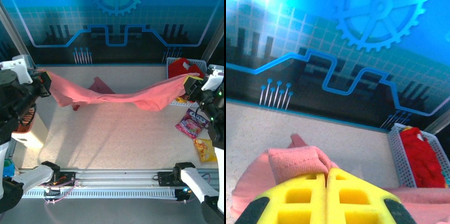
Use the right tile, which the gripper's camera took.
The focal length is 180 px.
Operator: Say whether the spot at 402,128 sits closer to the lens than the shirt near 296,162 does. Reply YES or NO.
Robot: NO
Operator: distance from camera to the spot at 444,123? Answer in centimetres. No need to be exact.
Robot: 97
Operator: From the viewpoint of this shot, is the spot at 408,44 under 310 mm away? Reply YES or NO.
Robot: NO
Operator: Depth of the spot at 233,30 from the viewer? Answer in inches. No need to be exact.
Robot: 21
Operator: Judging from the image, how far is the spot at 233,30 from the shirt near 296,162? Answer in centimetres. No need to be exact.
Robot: 60
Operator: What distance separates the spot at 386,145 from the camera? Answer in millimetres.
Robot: 893
